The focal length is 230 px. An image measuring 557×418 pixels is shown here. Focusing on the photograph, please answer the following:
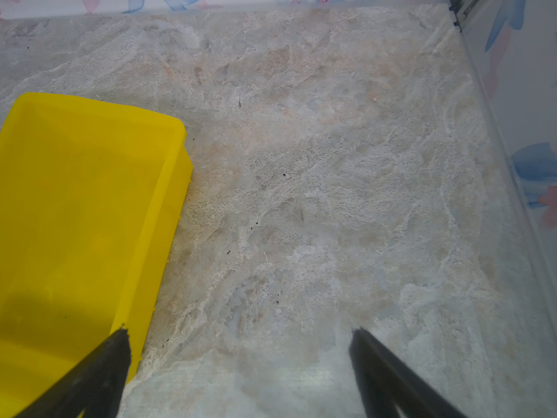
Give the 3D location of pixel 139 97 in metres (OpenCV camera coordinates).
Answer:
(-0.192, -0.145, 0.298)

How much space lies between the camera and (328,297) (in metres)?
0.256

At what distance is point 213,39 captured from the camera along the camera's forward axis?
336 mm

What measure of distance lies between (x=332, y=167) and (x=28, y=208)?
0.350 meters

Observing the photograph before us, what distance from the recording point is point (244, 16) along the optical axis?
35.4cm

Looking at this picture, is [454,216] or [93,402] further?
[454,216]

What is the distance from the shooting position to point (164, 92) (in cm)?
30.3

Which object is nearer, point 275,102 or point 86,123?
point 86,123

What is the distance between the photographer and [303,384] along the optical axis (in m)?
0.232

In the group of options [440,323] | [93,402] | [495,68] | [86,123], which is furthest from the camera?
[495,68]

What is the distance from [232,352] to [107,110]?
0.257 metres

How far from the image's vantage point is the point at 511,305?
0.905 feet

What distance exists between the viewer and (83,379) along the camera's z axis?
0.198 ft

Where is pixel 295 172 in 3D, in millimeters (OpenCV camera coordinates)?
(18, -41, 291)

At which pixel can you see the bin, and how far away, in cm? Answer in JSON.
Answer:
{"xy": [69, 217], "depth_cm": 24.1}

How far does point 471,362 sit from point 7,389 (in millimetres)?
398

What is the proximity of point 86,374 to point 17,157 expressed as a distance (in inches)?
10.45

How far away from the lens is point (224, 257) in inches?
10.00
